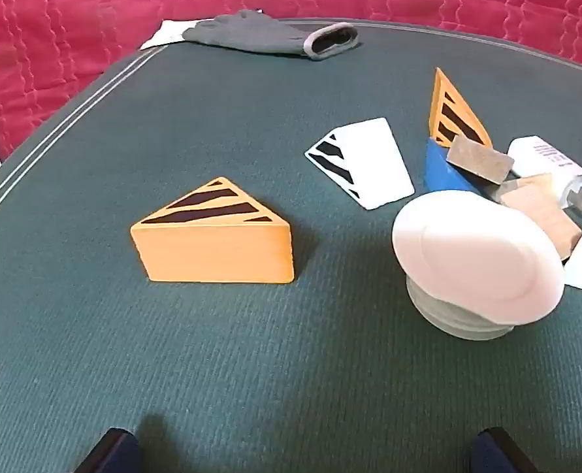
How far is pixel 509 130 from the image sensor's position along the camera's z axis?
251 mm

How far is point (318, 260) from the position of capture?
0.159 meters

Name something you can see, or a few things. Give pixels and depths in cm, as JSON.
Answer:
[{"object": "grey glove", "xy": [266, 33], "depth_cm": 37.8}, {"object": "orange striped wedge", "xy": [216, 234], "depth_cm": 13.5}, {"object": "white ceramic bowl", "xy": [478, 266], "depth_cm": 12.9}]

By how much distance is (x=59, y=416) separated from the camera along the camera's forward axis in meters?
0.112

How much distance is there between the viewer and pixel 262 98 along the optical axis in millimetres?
287

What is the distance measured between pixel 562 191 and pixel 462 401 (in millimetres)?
131

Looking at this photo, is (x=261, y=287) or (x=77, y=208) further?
(x=77, y=208)

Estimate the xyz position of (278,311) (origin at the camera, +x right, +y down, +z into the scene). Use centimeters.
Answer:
(-0.4, 2.7, 14.1)

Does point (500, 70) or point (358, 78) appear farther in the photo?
point (500, 70)

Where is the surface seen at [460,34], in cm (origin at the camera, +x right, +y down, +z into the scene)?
(22.5, -29.2, 47.4)

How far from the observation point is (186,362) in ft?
0.417

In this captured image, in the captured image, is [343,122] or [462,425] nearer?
[462,425]

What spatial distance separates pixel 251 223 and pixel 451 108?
0.479 ft

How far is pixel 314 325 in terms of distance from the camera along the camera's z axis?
0.445ft

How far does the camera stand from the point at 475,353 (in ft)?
0.406

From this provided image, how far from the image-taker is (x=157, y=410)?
0.374ft

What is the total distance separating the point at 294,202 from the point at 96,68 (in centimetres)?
56.6

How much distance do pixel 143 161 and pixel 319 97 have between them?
0.132 meters
